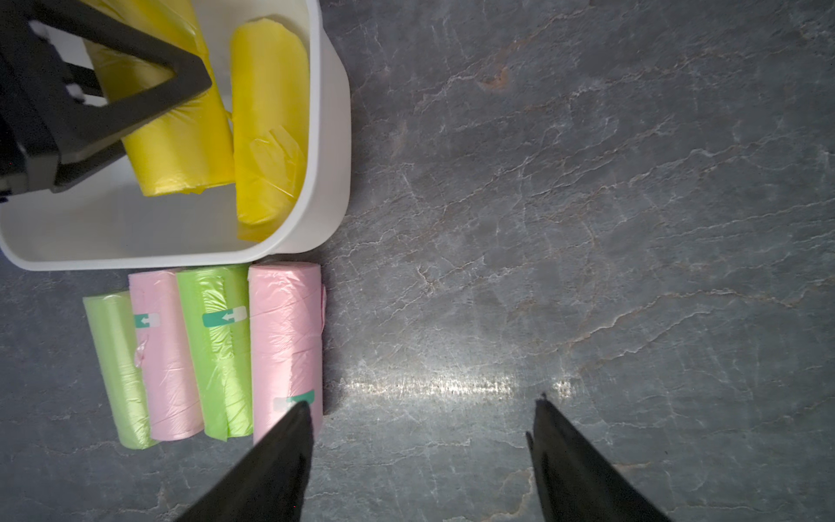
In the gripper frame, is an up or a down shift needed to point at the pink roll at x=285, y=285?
down

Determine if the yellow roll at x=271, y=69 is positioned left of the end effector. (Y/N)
Y

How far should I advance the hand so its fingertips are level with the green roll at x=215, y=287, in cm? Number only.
12.0

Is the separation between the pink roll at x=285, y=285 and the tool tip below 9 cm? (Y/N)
N

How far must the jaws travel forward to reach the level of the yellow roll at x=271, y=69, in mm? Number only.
145

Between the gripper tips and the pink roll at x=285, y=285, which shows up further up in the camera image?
the pink roll at x=285, y=285

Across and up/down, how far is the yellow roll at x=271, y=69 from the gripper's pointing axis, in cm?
9.2 to the left / 10.3 up

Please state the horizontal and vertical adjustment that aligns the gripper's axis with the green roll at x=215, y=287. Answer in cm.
15.1 to the left / 2.9 down

